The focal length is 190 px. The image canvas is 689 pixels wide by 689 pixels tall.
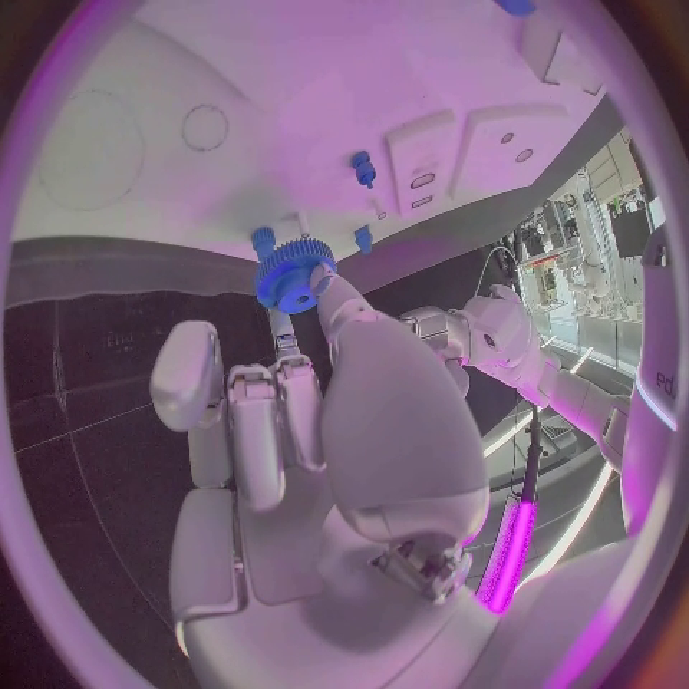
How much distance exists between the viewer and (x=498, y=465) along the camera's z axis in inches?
71.45

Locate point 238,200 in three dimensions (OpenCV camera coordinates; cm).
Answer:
(-7.2, -8.3, 11.6)

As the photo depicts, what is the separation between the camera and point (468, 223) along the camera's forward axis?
28.3 cm

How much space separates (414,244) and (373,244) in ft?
0.345

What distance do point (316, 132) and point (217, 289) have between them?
0.223 meters

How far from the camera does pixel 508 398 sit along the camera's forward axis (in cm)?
111.3

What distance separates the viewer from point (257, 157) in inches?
3.54

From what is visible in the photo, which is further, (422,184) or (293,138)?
(422,184)

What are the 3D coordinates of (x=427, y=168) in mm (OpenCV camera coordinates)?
(76, -119, 130)

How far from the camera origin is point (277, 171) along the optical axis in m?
0.107

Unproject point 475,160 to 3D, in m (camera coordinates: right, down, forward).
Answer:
(0.124, -0.133, 0.119)

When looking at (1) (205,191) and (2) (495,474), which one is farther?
(2) (495,474)

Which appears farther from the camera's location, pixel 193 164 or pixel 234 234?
pixel 234 234

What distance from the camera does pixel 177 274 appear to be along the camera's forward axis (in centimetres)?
16.5

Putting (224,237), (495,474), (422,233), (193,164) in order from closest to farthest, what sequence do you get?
(193,164)
(224,237)
(422,233)
(495,474)

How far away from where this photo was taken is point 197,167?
7.4 centimetres

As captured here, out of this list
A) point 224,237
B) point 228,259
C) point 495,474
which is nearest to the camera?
point 224,237

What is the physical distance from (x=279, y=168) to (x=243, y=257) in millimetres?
109

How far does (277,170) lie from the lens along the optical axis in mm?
106

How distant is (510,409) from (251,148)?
1829 millimetres

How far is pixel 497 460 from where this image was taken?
1801mm

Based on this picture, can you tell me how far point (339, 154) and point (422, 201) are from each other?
11.8 centimetres

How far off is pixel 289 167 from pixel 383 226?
159 millimetres
